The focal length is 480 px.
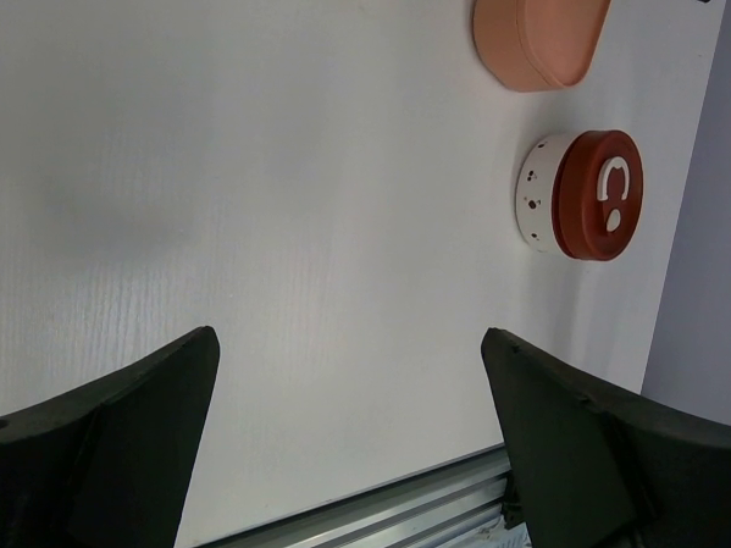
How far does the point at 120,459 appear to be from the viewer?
0.09 meters

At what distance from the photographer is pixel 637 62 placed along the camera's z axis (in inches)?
20.96

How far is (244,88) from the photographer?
263mm

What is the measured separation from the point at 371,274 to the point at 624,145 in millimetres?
258

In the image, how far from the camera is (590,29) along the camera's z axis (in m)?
0.38

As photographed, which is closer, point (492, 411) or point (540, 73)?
point (540, 73)

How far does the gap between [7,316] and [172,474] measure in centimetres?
15.9

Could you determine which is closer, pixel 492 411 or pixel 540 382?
pixel 540 382

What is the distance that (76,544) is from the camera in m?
0.07

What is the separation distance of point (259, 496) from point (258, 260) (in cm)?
16.2

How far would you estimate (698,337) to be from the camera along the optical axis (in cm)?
73.6

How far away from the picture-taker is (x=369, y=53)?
309 mm

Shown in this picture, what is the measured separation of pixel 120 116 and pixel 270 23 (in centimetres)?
9.9

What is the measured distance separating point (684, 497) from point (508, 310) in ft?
1.35

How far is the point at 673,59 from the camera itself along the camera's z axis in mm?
587

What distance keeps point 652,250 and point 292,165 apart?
1.862 feet

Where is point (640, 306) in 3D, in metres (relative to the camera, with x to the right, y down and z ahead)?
(0.381, 0.046, 0.659)

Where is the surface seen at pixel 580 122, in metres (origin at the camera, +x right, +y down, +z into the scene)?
(0.217, -0.153, 0.482)

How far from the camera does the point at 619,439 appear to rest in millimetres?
75

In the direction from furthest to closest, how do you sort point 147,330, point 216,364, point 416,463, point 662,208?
point 662,208 > point 416,463 > point 147,330 > point 216,364

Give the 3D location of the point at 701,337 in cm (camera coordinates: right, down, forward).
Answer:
(51.9, 9.8, 73.3)

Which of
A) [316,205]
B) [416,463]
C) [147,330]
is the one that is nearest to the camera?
[147,330]

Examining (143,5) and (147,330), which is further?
(147,330)
